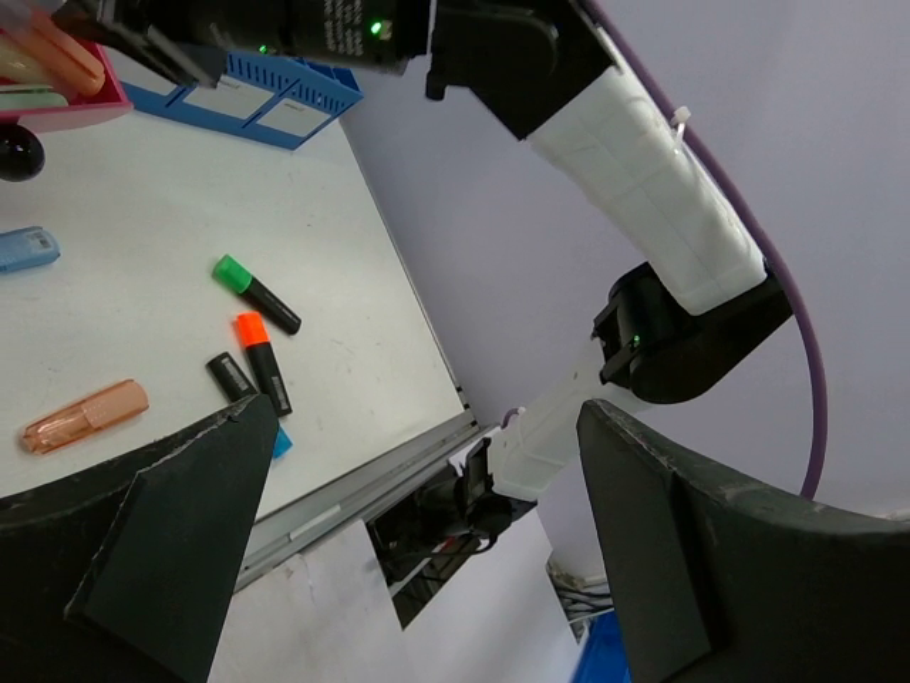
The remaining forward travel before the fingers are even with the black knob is 183 mm.
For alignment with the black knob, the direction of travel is left.
